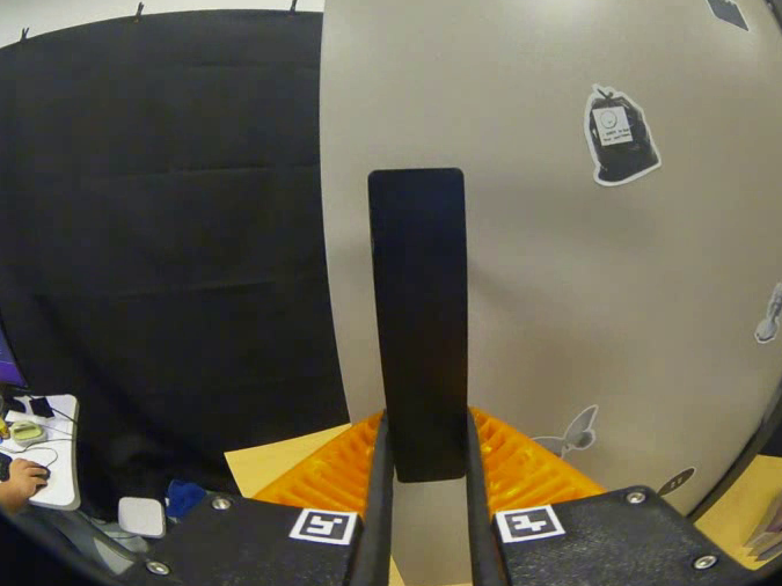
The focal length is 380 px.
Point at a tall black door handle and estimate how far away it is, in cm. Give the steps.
Pixel: (418, 317)
Edges: (377, 327), (467, 323)
Size in pixels = sqrt((467 - 377)^2 + (327 - 323)^2) = 90 px
True size ≈ 2.9 cm
Distance = focal length * true size / size in pixels = 380 * 2.9 / 90 = 12.2 cm
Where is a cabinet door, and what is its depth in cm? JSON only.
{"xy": [562, 168], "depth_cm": 15.8}
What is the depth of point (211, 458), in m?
0.870
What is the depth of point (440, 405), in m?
0.122
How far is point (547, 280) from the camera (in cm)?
15.9
